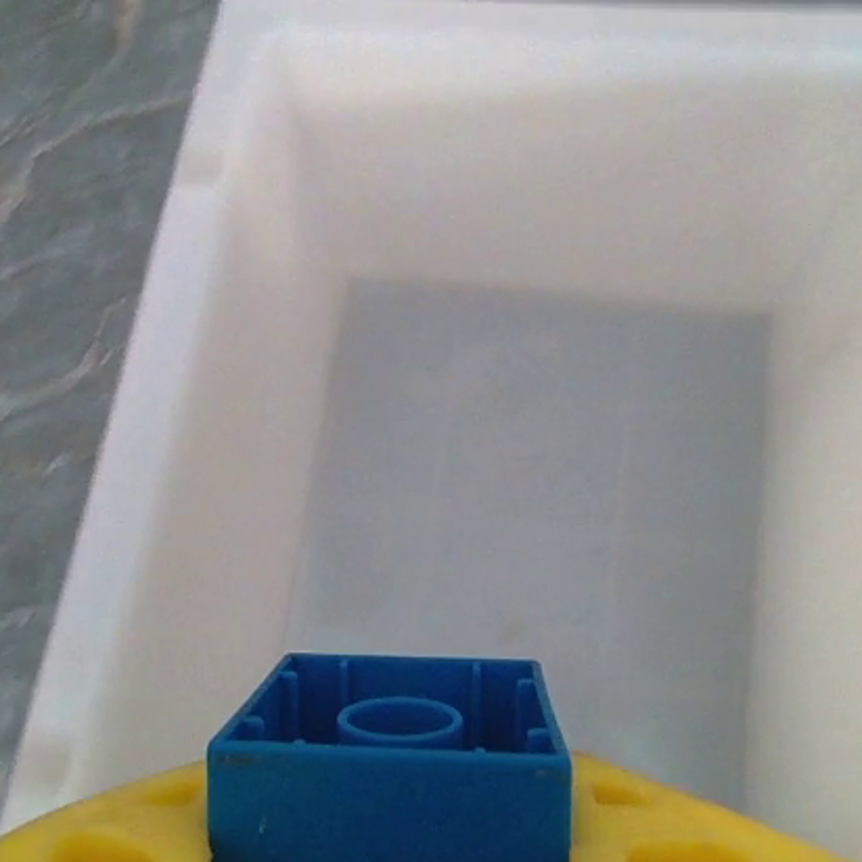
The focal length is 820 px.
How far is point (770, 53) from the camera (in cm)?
12.2
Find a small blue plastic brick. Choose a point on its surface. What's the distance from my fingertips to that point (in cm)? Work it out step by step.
Where the fingertips would meet: at (405, 798), depth ~ 9.3 cm
Small blue plastic brick: at (390, 791), depth ~ 6.4 cm
Ahead = object depth - fingertip depth = 6.4 - 9.3 = -2.9 cm
Right of the fingertips ~ -0.1 cm
Down from the fingertips ~ -1.2 cm
Distance = sqrt(ahead**2 + right**2 + down**2) = sqrt((-2.9)**2 + (-0.1)**2 + (-1.2)**2) = 3.1 cm
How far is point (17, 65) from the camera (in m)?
0.24
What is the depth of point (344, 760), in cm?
6.4
